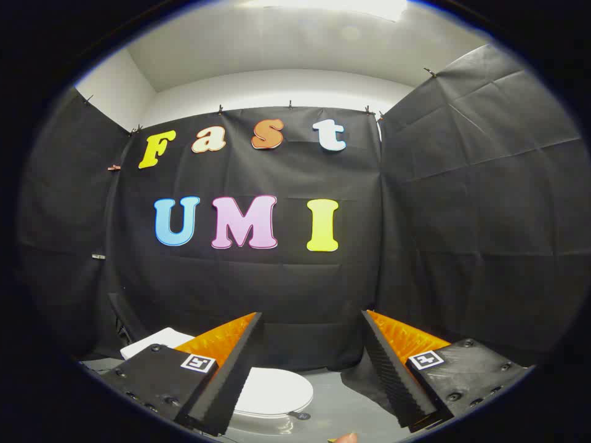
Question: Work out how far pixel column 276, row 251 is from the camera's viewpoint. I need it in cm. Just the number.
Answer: 102.2

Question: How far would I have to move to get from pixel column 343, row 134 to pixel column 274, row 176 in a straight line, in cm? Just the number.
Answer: 54.5

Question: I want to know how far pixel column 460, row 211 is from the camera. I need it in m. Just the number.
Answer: 0.526

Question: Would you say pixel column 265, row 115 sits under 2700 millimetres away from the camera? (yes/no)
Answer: Yes

